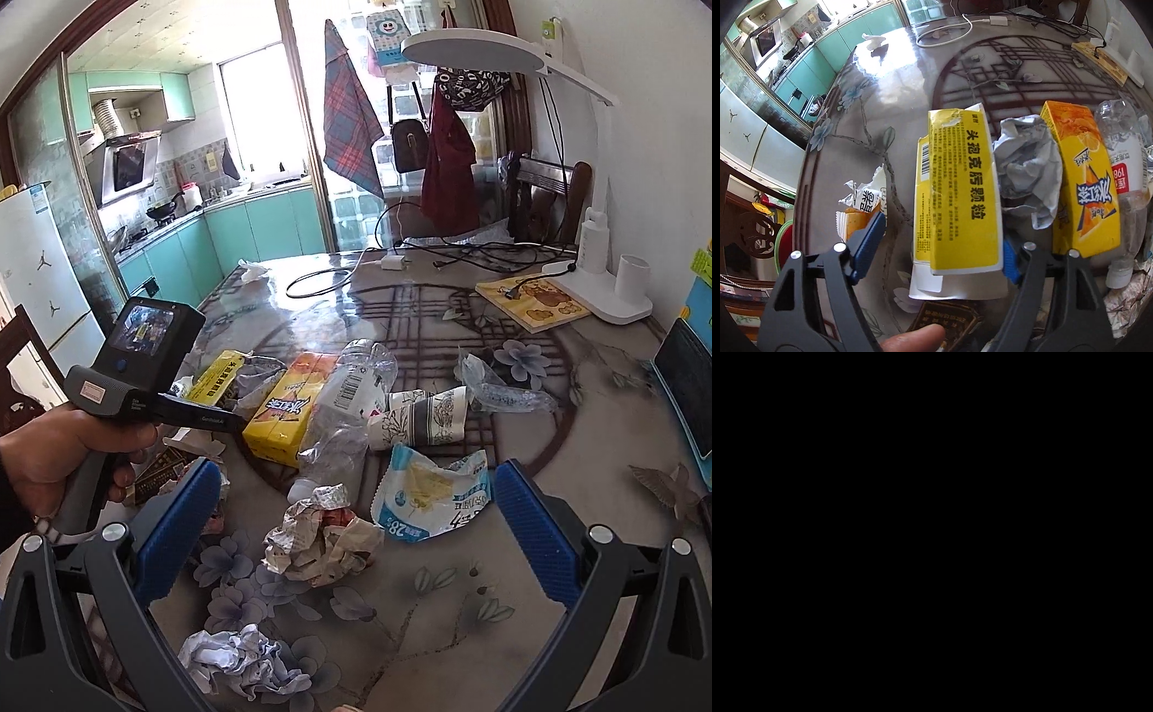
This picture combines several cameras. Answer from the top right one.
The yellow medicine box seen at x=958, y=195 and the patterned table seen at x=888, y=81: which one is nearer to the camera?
Between the patterned table seen at x=888, y=81 and the yellow medicine box seen at x=958, y=195, the nearer to the camera turns out to be the yellow medicine box.
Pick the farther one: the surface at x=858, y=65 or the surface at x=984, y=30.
Out of the surface at x=858, y=65 and the surface at x=984, y=30, the one further from the camera is the surface at x=858, y=65.
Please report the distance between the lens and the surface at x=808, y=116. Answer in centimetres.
Measured from the camera, the surface at x=808, y=116 is 129.9 cm away.
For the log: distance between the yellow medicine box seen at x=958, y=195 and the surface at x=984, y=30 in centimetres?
The direct distance between the yellow medicine box seen at x=958, y=195 and the surface at x=984, y=30 works out to 38.3 cm.
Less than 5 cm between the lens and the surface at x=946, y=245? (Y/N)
N
